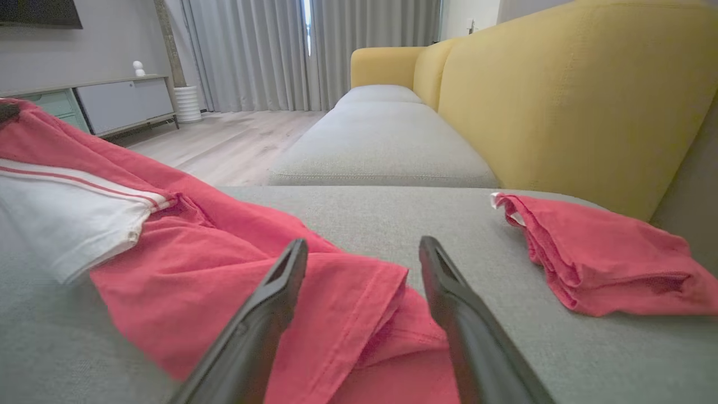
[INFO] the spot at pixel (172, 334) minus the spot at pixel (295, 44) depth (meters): -3.054
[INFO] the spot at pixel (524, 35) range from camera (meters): 0.615
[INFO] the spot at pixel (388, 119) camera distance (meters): 1.012
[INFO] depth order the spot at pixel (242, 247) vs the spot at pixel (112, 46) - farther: spot at pixel (112, 46)
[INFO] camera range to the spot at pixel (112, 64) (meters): 2.312
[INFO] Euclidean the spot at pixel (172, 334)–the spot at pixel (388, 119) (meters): 0.986
